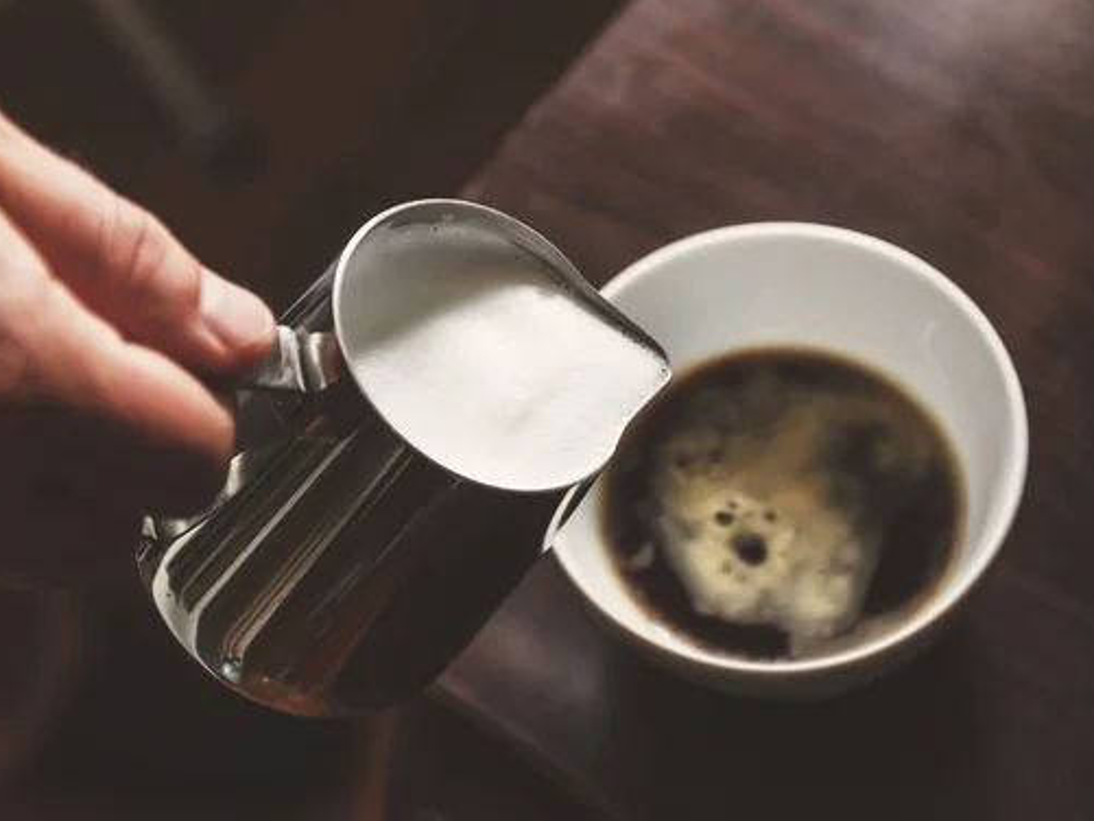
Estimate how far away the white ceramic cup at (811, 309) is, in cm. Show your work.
Edges: (557, 536), (1009, 532)
Physical size: about 16.0 cm
Apparent size = sqrt((1009 - 557)^2 + (536 - 532)^2) = 452 px
Focal length: about 1350 px
Depth = focal length * physical size / apparent size = 1350 * 16.0 / 452 = 47.8 cm
